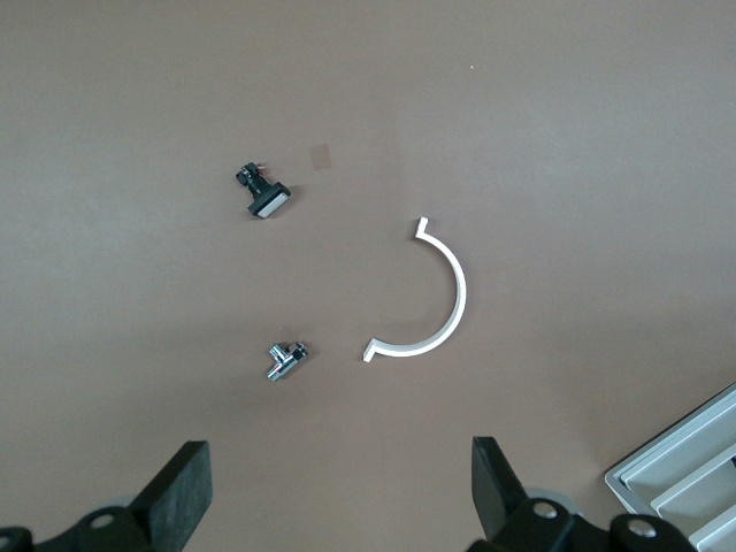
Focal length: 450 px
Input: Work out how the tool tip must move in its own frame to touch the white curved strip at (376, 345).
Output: It's 0.016 m to the right, 0.055 m down and 0.400 m forward.
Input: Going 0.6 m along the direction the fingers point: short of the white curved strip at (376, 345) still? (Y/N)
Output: N
